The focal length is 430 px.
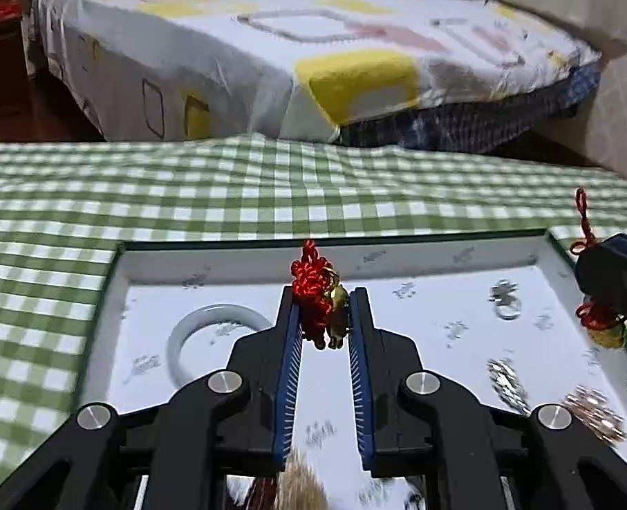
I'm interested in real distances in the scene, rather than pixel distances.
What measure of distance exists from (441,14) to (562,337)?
1047mm

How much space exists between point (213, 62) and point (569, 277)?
1.755 feet

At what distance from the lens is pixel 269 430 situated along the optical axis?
0.244 feet

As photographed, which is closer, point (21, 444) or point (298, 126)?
point (21, 444)

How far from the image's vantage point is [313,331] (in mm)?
117

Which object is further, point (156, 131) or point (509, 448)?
point (156, 131)

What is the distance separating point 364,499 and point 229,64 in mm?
542

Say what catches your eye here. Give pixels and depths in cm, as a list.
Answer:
- red knotted charm [316, 286]: 11.5 cm
- tray [105, 304]: 23.7 cm

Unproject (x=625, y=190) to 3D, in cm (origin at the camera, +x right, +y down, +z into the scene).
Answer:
(44.6, -7.6, 48.6)

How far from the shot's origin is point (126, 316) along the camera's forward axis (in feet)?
0.870

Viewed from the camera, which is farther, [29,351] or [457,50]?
[457,50]

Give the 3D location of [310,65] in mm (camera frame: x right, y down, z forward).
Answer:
(-4, -232, 490)

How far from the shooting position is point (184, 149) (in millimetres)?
444

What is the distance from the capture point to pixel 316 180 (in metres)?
0.428

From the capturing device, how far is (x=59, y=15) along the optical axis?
3.986 feet

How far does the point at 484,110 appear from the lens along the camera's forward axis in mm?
789

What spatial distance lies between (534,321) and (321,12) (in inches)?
30.57

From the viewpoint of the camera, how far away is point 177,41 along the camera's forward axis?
627mm
